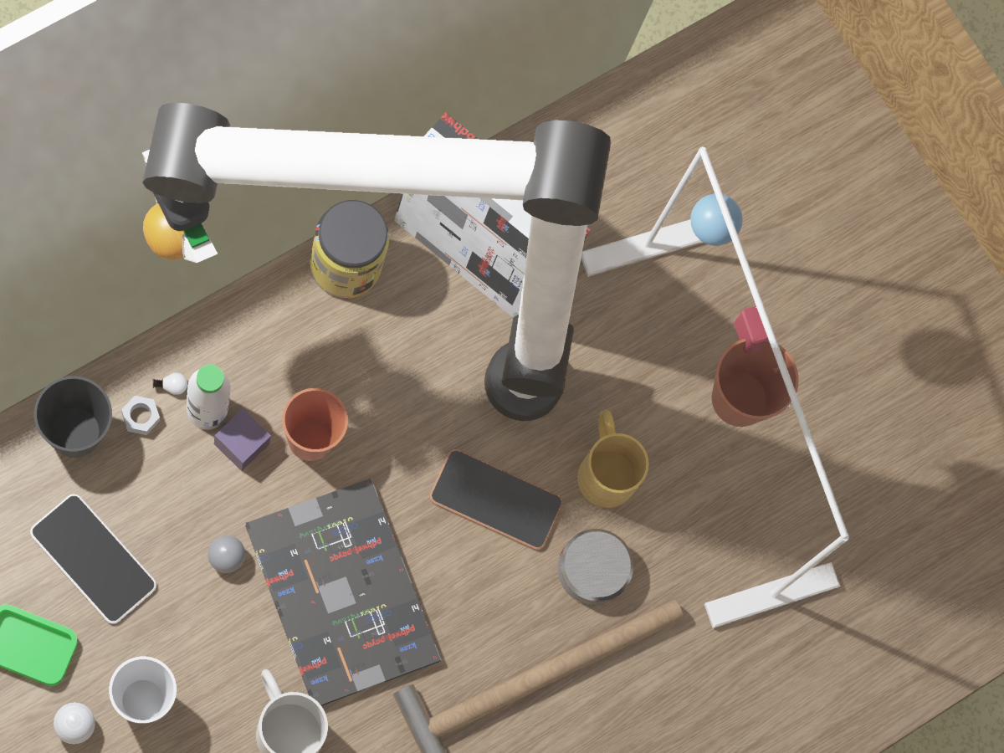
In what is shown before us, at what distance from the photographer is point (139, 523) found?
321.0cm

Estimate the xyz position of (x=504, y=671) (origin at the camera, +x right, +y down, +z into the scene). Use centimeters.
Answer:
(0.2, 33.9, 322.0)

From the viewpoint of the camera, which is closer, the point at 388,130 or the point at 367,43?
the point at 367,43

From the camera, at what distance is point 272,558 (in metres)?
3.204

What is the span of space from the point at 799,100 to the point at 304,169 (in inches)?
38.29

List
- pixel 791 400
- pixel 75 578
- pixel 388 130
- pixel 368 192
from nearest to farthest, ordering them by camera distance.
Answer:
pixel 791 400 → pixel 75 578 → pixel 388 130 → pixel 368 192

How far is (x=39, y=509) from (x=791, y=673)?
888mm

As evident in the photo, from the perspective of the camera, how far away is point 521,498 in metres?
3.265

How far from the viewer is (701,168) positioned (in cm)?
340.2

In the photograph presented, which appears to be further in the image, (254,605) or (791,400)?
(254,605)

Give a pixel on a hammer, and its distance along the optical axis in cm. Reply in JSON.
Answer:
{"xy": [526, 680], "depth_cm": 319.5}

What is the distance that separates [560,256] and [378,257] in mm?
503

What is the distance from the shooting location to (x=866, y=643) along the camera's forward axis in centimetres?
328.1

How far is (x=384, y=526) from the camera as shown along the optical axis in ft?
10.594

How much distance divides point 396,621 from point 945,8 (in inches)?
37.09

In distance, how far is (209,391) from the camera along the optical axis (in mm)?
3106

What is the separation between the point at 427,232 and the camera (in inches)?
129.31

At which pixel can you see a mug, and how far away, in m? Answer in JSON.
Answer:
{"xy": [289, 721], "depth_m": 3.172}

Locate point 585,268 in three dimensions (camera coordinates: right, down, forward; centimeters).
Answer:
(9.9, -12.9, 334.7)
